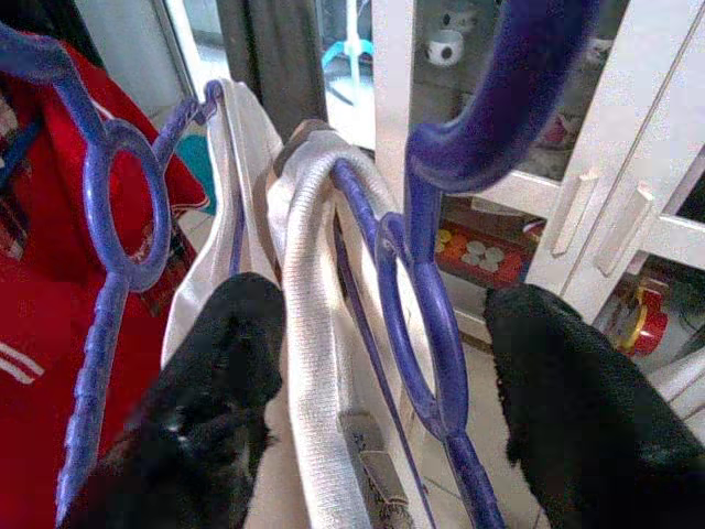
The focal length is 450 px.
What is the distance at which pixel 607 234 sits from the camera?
2.126 ft

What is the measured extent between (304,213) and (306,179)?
18 millimetres

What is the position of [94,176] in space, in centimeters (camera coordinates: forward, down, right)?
(14.3, -2.7, -8.3)

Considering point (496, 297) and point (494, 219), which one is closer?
point (496, 297)

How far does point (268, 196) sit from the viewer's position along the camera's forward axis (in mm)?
238

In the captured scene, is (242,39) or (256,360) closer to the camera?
(256,360)

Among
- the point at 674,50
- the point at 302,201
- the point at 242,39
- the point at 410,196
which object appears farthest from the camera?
the point at 242,39

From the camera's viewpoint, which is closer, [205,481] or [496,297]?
[205,481]

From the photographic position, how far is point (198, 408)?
0.211 feet

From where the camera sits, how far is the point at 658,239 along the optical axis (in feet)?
2.044

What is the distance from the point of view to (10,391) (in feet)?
0.865

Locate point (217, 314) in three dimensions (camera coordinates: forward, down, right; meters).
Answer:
(0.081, 0.010, -0.025)

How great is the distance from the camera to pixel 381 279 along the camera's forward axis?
0.548 ft

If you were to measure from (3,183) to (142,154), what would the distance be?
0.194 m

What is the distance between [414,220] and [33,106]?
33.5cm

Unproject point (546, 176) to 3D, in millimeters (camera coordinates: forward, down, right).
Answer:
(663, -125, 288)

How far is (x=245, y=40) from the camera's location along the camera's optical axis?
3.650 ft

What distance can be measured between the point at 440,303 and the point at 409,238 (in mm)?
18

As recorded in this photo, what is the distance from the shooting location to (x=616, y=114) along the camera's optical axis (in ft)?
1.771

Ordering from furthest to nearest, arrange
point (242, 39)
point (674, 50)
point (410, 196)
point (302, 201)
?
point (242, 39) > point (674, 50) > point (302, 201) > point (410, 196)

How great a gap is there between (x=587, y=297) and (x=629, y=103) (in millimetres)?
334

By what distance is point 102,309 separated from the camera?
0.150 m

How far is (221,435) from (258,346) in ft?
0.059
